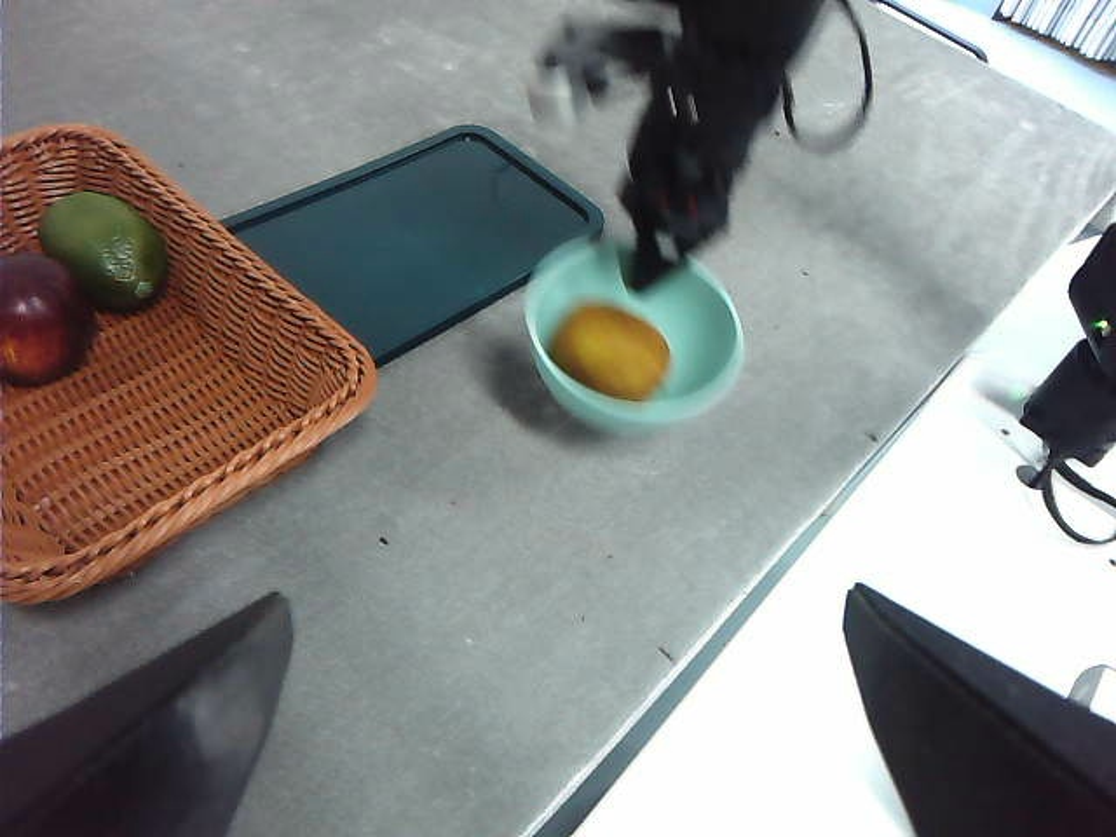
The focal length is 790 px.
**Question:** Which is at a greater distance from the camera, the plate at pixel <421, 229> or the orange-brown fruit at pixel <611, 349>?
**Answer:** the plate

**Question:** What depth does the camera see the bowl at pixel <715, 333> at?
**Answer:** around 478 mm

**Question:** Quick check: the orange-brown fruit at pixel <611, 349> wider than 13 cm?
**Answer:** no

